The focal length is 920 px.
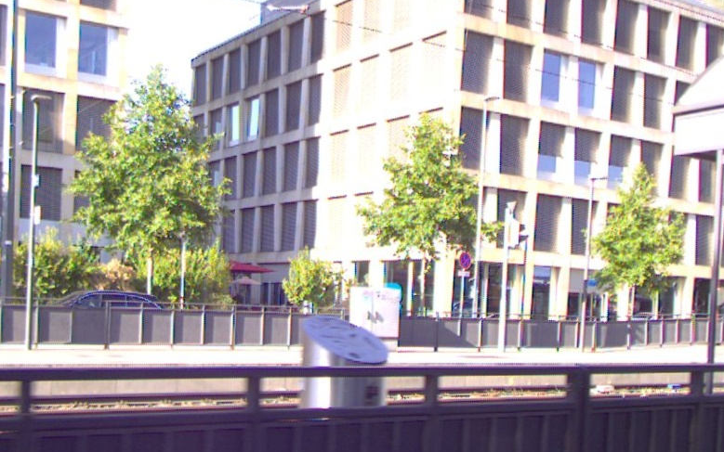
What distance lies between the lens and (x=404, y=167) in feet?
122

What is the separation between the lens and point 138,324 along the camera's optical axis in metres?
18.2

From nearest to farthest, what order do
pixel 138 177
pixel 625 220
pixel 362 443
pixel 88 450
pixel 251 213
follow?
pixel 362 443 < pixel 88 450 < pixel 138 177 < pixel 625 220 < pixel 251 213

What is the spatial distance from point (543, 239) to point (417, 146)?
55.6 feet

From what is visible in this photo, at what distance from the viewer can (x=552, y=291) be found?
51554 mm

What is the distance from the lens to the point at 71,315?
1739 centimetres

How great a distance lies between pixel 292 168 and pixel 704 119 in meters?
52.4

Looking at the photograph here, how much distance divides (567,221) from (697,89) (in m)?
46.8

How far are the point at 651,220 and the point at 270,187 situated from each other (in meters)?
25.0

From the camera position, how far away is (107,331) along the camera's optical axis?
1782 cm

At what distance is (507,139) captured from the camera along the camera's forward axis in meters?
50.0

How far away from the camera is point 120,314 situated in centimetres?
1803

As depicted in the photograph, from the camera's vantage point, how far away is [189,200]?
29537 mm

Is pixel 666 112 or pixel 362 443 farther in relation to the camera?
pixel 666 112

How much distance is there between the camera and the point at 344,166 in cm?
5393

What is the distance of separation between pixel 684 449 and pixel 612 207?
43.4 metres

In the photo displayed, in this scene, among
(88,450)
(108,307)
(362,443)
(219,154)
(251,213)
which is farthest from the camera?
(219,154)

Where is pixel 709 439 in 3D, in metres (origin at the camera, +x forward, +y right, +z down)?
(4.08, 1.50, 0.90)

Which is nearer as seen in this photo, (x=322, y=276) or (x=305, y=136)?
(x=322, y=276)

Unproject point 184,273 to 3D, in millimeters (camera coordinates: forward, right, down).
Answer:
(37967, -7514, 1898)

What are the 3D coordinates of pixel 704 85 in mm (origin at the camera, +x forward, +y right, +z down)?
(6661, 2307, -900)

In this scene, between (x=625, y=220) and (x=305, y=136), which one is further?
(x=305, y=136)

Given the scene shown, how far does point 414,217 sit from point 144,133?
37.9 ft
